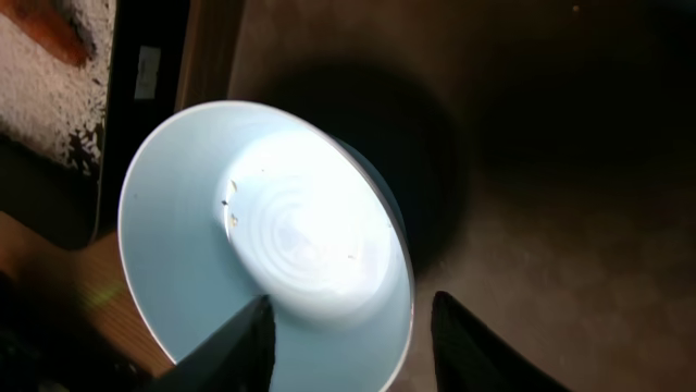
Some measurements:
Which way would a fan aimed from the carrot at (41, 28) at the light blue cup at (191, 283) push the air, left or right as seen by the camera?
Right.
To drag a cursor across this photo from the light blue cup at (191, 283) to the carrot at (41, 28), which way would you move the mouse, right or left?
Left.
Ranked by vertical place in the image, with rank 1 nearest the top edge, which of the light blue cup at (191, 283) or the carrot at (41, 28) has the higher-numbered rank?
The light blue cup.
